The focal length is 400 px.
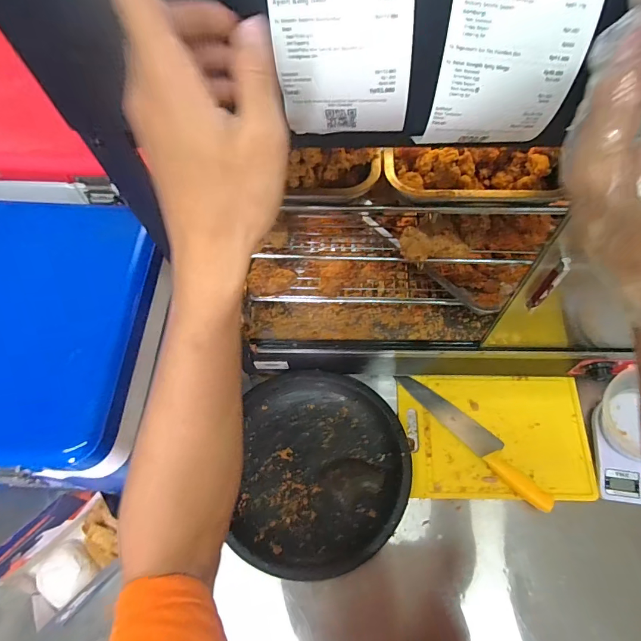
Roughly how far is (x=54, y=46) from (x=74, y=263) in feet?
2.018

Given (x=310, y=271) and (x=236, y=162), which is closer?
(x=236, y=162)

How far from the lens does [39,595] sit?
2.000 feet

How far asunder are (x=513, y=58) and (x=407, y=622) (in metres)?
0.854

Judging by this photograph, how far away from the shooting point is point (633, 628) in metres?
0.531

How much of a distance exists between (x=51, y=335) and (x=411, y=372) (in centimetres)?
69.5

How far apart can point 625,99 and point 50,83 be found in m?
0.345

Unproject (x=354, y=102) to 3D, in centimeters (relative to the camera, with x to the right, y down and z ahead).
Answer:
(2.3, -13.5, 27.0)

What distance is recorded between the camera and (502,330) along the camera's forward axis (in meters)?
0.660

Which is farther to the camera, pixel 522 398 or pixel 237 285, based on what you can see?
pixel 522 398

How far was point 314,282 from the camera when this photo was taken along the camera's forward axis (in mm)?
756

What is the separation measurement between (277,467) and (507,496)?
409mm

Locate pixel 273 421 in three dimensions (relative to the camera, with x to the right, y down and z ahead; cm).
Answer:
(-8.3, 19.1, 73.0)

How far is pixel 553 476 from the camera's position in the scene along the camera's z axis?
2.121 feet

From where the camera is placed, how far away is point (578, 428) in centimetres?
69.2

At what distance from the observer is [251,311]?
0.736m

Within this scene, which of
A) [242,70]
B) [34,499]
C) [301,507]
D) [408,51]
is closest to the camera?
[242,70]

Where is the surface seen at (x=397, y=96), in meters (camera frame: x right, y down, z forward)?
(0.049, -0.137, 0.263)

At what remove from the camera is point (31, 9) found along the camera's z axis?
283 millimetres

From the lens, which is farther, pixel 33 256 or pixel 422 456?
pixel 33 256

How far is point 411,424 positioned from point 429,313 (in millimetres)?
216

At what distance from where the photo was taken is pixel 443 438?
70.0 centimetres

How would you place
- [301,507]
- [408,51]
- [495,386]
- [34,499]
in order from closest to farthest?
[408,51] → [301,507] → [495,386] → [34,499]
